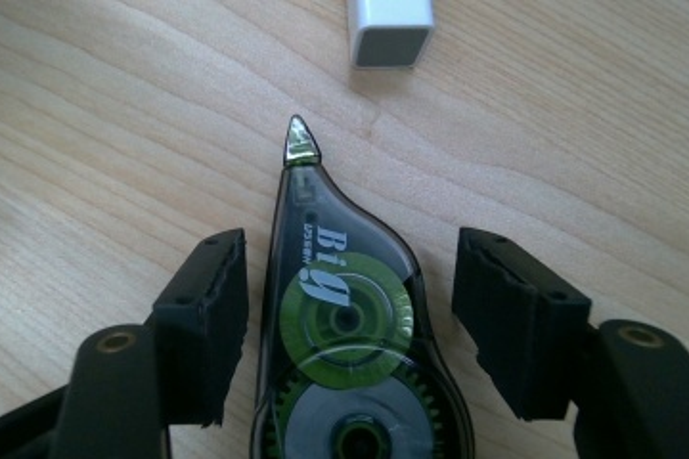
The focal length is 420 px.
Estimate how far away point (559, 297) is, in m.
0.065
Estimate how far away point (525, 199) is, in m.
0.117
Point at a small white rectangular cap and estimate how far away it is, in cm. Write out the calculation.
Pixel: (389, 23)
Opposite edges: (351, 34), (429, 34)
Span in the image = 429 - 351 = 78 px
Physical span: about 2.0 cm
Depth = focal length * physical span / span in the image = 420 * 2.0 / 78 = 10.8 cm
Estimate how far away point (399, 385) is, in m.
0.077
